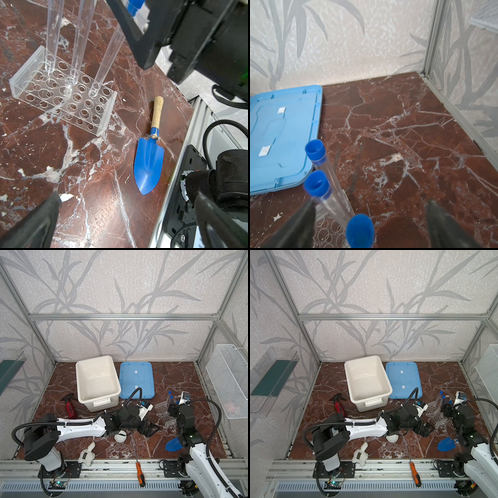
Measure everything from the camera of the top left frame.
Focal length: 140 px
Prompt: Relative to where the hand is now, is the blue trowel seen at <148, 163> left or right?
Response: right

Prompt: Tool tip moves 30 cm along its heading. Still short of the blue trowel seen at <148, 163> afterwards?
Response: no

